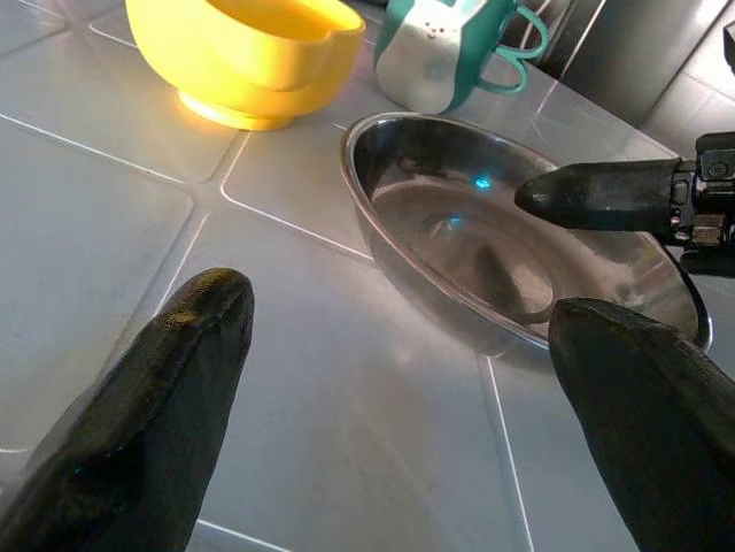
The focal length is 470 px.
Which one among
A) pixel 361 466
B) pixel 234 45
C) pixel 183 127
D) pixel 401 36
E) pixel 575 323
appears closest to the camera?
pixel 575 323

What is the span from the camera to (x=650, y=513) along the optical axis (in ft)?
0.221

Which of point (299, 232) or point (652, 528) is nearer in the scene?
point (652, 528)

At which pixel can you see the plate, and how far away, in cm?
[517,254], 22.1 cm

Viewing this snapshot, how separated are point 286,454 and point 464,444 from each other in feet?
0.166

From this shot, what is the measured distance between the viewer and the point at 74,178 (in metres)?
0.160

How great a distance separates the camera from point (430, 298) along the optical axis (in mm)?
156

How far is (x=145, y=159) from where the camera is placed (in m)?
0.183

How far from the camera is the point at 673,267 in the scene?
19.9cm

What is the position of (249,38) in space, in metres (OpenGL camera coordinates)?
(-0.044, 0.086, -0.170)

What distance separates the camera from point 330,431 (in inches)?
4.68

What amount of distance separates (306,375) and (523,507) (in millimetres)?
67

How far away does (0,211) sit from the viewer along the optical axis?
0.454 feet

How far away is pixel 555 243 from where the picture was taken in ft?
0.766

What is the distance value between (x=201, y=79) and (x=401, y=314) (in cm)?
12.8

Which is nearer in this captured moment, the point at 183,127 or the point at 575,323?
the point at 575,323

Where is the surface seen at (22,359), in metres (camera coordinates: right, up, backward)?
(-0.080, -0.020, -0.106)

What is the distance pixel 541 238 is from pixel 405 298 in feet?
0.341
